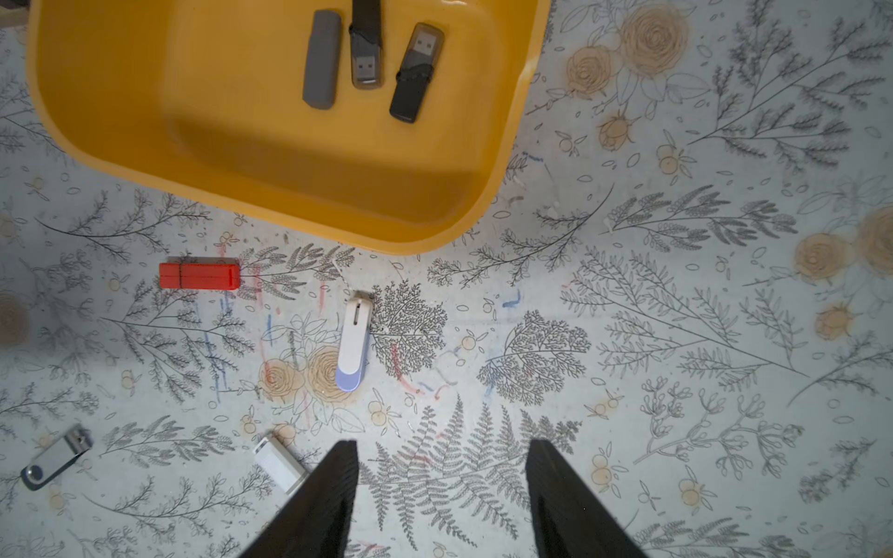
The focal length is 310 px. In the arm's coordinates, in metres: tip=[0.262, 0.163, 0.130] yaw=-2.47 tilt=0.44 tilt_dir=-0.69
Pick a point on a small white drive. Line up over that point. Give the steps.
Small white drive: pixel (277, 461)
Where the gripper would land: (461, 352)
Offset right in the picture ~ -0.129 m
Offset up in the picture ~ -0.076 m
Picture right, in the arm's axes = (cos(yaw), sin(yaw)) = (cos(-2.47), sin(-2.47)) = (-0.783, -0.622)
Picture up, in the arm's axes = (-sin(yaw), cos(yaw)) = (0.622, -0.783)
Move = offset right * picture right + offset up * picture up = -0.129 * (-0.783, -0.622) + (-0.076) * (0.622, -0.783) = (0.054, 0.140) m
Goal = tip + move = (0.262, 0.163) + (0.054, 0.140) = (0.316, 0.303) m
Distance to move = sqrt(0.054**2 + 0.140**2) = 0.150 m
Lined up before moving (within 0.02 m)? 0.150 >= 0.02, so no
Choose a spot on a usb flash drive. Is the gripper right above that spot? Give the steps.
Usb flash drive: pixel (423, 51)
Where the gripper would land: (461, 352)
Offset right in the picture ~ -0.024 m
Offset up in the picture ~ 0.177 m
Picture right, in the arm's axes = (cos(yaw), sin(yaw)) = (cos(-2.47), sin(-2.47)) = (-0.783, -0.622)
Picture up, in the arm's axes = (-sin(yaw), cos(yaw)) = (0.622, -0.783)
Move = offset right * picture right + offset up * picture up = -0.024 * (-0.783, -0.622) + 0.177 * (0.622, -0.783) = (0.129, -0.124) m
Goal = tip + move = (0.262, 0.163) + (0.129, -0.124) = (0.391, 0.039) m
Distance to move = sqrt(0.129**2 + (-0.124)**2) = 0.179 m
Lined up (within 0.02 m)? 0.179 >= 0.02, so no
